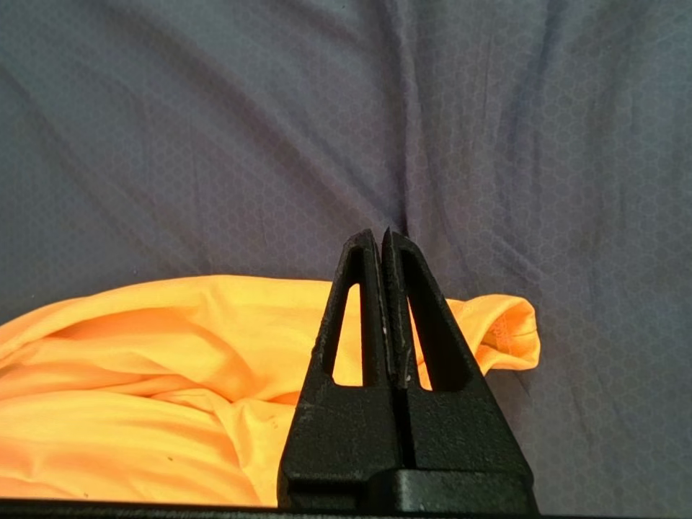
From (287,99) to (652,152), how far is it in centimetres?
21.3

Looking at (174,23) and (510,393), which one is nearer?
(510,393)

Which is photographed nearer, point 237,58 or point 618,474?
point 618,474

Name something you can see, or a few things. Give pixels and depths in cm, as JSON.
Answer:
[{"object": "garment", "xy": [91, 361], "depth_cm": 28.6}]

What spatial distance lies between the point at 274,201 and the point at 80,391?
17.0 cm

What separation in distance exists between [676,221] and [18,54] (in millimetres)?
451

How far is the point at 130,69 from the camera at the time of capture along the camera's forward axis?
1.061 feet

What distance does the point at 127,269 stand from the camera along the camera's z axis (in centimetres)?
32.1

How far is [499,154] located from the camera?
27.0cm

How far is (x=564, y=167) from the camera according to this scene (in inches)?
10.29

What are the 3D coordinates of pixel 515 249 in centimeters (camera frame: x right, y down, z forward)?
(9.4, -0.6, 26.1)

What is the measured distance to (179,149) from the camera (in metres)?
0.315

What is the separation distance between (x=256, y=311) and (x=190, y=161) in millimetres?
115

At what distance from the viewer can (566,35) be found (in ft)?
0.867

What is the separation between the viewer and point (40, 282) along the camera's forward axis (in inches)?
13.19

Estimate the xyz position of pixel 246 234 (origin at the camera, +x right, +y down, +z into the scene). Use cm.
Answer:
(-6.6, -1.6, 30.4)

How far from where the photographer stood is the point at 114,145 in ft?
1.066
